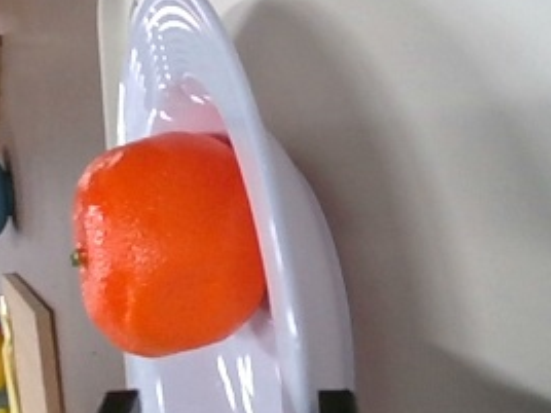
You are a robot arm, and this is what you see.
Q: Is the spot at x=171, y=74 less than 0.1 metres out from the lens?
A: No.
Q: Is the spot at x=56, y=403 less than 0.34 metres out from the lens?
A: No.
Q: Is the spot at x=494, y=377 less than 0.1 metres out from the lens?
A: No.
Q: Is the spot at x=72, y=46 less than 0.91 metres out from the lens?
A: Yes.
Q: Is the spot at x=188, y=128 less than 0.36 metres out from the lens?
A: Yes.
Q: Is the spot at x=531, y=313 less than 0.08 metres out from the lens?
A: No.
